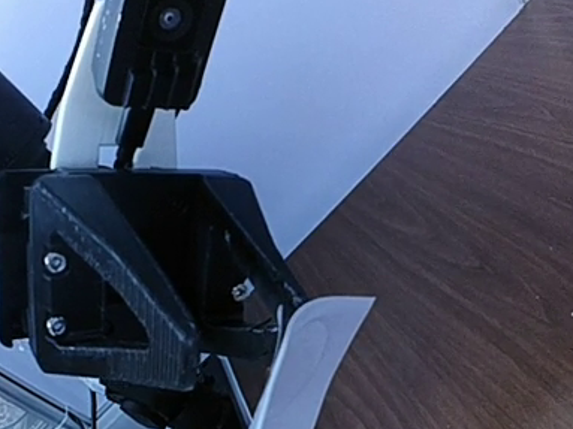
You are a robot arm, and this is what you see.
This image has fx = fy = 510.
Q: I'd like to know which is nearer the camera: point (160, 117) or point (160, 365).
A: Point (160, 365)
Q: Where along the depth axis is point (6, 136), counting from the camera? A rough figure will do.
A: 204 mm
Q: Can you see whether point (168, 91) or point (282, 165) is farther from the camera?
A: Point (282, 165)
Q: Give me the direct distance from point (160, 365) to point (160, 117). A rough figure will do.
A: 103 mm
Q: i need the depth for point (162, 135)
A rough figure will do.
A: 190 mm
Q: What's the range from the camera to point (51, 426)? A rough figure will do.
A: 721 mm
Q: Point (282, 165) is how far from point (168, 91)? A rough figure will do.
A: 521 mm
